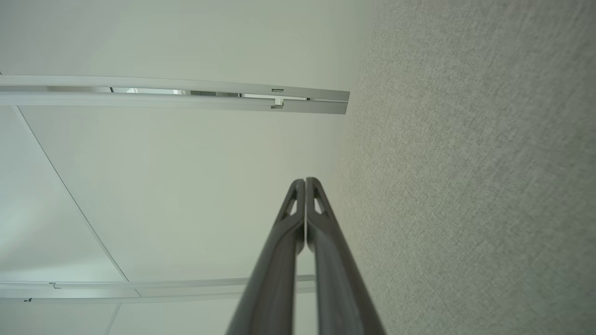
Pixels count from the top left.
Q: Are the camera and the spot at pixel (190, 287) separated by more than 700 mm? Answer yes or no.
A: yes
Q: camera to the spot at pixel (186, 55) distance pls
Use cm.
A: Somewhere near 62.2 cm.
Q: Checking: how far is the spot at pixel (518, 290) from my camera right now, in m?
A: Roughly 0.122 m.
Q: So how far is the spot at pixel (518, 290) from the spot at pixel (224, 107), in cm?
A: 70.2 cm
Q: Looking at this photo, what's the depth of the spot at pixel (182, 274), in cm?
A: Close to 108.8 cm.
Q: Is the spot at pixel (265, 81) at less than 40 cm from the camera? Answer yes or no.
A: no
